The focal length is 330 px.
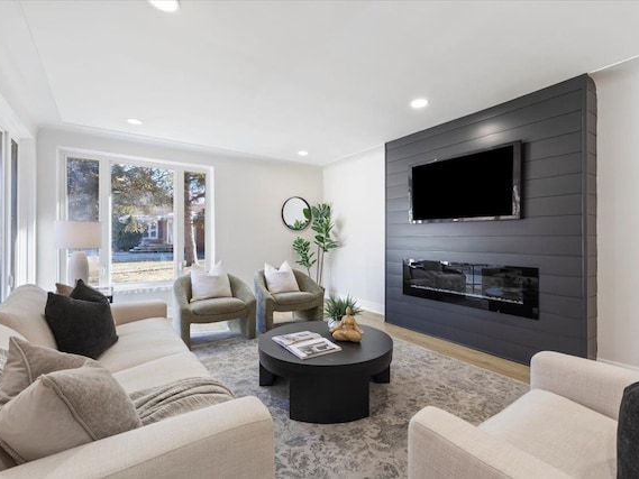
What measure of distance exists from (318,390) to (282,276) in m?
2.26

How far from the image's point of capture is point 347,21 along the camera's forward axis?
1.99 m

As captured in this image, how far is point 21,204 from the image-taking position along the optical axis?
11.6 ft

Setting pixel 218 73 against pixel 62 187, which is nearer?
pixel 218 73

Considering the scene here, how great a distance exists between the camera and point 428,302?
3820 millimetres

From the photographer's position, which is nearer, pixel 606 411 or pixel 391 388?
pixel 606 411

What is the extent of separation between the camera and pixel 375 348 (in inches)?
89.1

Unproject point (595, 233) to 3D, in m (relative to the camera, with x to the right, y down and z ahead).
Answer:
(2.31, -0.05, 2.69)

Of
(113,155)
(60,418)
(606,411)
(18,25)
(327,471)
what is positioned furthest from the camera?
(113,155)

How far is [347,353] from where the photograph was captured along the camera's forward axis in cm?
217

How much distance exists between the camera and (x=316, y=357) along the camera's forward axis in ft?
6.91

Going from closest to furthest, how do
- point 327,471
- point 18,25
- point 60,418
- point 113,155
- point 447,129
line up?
point 60,418 → point 327,471 → point 18,25 → point 447,129 → point 113,155

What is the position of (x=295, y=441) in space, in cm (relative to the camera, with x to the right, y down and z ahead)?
(-13, 114, 185)

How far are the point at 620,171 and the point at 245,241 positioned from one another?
4.57m

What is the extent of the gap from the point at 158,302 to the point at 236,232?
2368mm

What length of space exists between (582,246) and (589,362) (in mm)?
1561

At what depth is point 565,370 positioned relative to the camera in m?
1.43

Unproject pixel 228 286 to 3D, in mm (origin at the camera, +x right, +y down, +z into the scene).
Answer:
(-1068, 555, 3865)

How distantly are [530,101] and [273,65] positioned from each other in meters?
2.29

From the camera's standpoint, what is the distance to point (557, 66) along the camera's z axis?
2.47 meters

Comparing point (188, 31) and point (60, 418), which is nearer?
point (60, 418)

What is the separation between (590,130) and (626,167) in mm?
403

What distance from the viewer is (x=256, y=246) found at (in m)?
5.42
